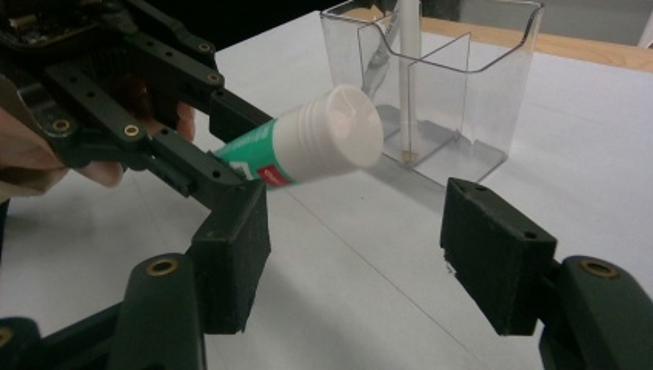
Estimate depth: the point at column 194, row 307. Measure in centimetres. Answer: ~5.2 cm
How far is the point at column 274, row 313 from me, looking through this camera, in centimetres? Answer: ~18.2 cm
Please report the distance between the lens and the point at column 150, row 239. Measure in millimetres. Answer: ~242 mm
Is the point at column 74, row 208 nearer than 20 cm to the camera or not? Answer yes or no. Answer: no
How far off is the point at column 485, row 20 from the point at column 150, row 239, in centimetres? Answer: ~26.8 cm
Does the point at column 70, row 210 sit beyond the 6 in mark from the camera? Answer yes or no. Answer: yes
